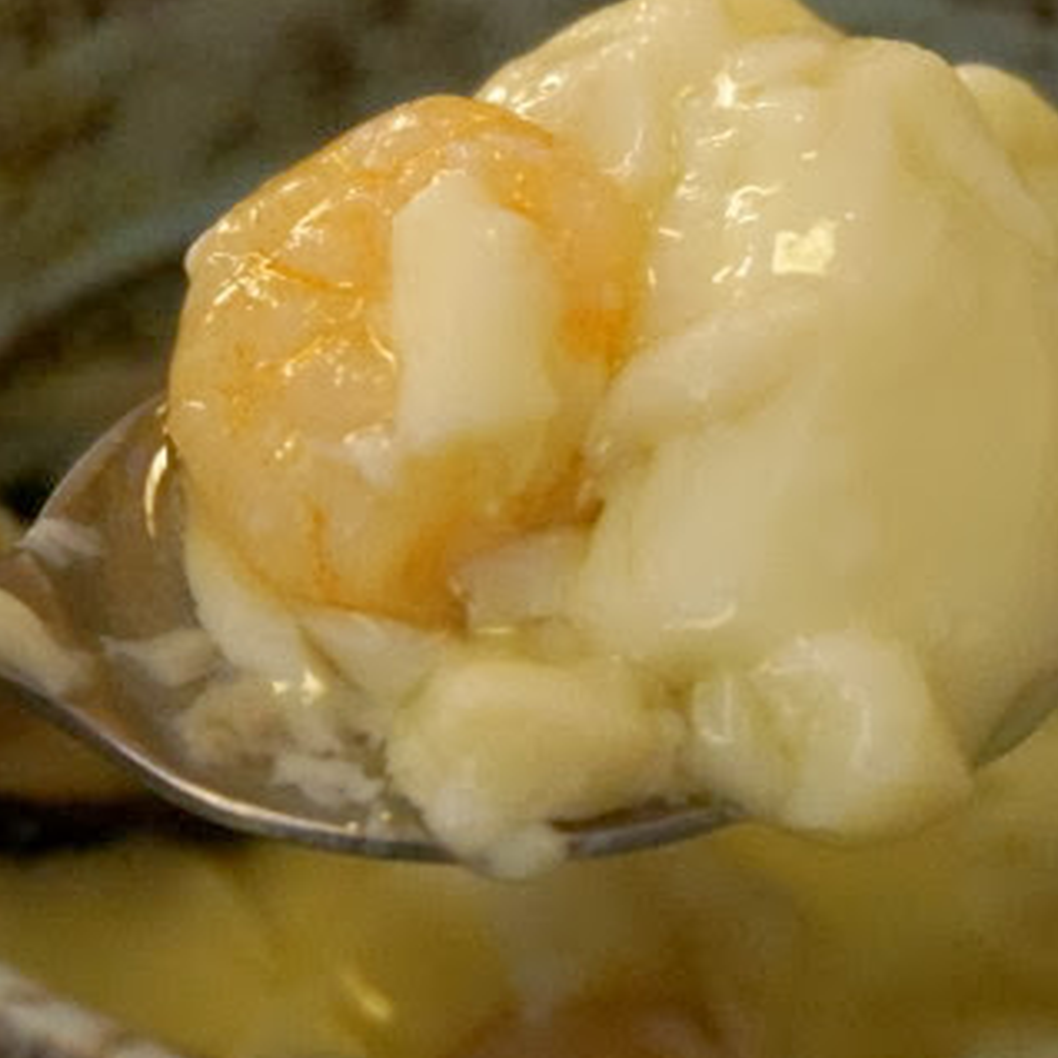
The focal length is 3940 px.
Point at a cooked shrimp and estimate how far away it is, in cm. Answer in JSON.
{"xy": [400, 357], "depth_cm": 19.0}
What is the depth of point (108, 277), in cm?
22.7
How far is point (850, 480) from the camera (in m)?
0.186
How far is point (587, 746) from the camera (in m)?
0.188
